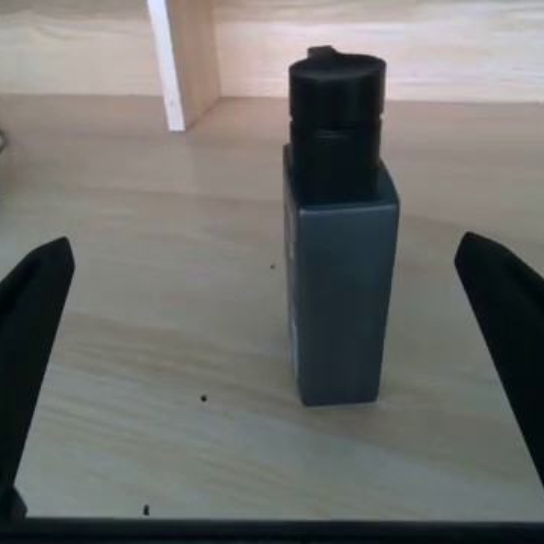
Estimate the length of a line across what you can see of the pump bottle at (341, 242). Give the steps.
Real size ≈ 14.4 cm
Edge pixels: (338, 51), (345, 403)
Size in the image = sqrt((345 - 338)^2 + (403 - 51)^2) = 352 px
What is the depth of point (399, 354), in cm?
24.1
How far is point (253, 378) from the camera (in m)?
0.238
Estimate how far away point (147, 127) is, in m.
0.506
